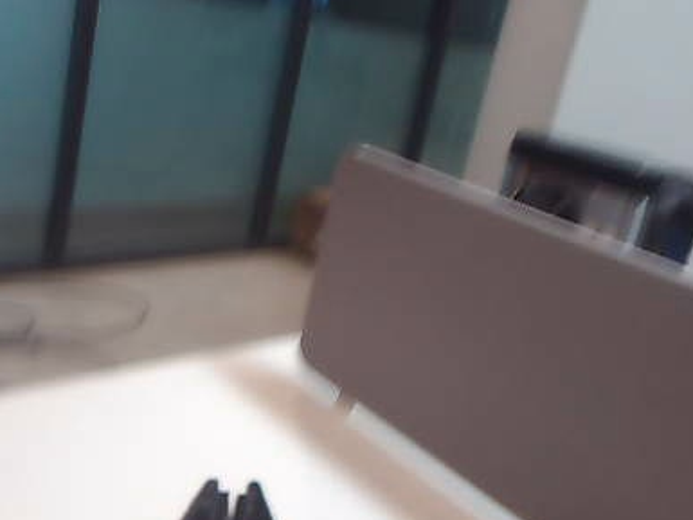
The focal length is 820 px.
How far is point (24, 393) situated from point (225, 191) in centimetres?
242.6

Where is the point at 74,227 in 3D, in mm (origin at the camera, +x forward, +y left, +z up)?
(2925, 983, 117)

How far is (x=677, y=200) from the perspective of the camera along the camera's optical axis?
4.050 ft

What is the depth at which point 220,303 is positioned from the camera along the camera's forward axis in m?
2.970

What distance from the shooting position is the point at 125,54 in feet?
9.186

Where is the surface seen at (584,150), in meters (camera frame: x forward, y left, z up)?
(1.240, -0.357, 0.166)

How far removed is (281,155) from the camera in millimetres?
3449

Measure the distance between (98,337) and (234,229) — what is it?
3.553ft

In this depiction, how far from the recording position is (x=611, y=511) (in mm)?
853

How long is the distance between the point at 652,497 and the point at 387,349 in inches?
13.57

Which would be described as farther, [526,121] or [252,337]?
[526,121]

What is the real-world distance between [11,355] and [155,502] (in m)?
1.610

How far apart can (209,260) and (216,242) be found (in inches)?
4.24

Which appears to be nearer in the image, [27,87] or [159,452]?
[159,452]

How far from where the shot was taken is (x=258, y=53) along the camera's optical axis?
126.72 inches

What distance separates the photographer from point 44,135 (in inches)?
106.56

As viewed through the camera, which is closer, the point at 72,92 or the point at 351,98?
the point at 72,92

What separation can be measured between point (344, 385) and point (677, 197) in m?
0.570

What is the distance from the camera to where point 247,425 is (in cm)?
104.3

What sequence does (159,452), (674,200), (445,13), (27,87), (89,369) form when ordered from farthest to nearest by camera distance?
(445,13)
(27,87)
(89,369)
(674,200)
(159,452)

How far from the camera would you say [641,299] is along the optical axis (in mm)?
795

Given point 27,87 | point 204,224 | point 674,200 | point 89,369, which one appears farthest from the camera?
point 204,224

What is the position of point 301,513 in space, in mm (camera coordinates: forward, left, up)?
(900, 49, -270)
